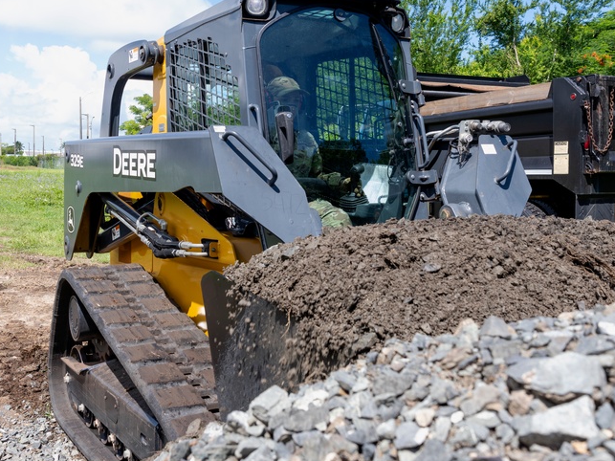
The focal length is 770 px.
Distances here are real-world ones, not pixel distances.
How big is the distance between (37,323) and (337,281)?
5915 millimetres

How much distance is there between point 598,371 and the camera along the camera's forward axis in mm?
2127

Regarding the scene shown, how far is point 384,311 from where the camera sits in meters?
2.84

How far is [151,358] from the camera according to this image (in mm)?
3915

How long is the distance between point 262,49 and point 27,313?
19.0ft

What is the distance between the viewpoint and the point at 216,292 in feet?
11.0

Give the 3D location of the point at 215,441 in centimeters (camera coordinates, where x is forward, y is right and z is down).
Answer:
(256, -30, 70)

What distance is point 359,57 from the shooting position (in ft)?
14.2

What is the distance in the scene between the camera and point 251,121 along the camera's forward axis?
12.6 feet

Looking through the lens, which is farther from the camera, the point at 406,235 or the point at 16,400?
the point at 16,400

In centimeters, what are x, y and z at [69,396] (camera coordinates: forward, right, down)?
(528, -163, 113)

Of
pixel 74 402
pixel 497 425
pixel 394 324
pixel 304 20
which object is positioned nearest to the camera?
pixel 497 425

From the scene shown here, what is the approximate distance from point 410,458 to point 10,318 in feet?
23.0

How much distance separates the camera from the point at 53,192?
22.6 metres

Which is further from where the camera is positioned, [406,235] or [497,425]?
[406,235]

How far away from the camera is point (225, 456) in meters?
2.46

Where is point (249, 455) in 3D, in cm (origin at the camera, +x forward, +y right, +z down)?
(239, -18, 70)

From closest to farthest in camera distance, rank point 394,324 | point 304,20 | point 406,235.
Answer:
point 394,324
point 406,235
point 304,20

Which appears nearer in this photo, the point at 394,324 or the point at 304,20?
the point at 394,324

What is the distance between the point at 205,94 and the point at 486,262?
6.55 feet

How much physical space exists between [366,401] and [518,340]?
522mm

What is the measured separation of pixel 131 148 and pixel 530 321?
8.73 feet

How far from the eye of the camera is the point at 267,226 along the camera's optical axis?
11.4 ft
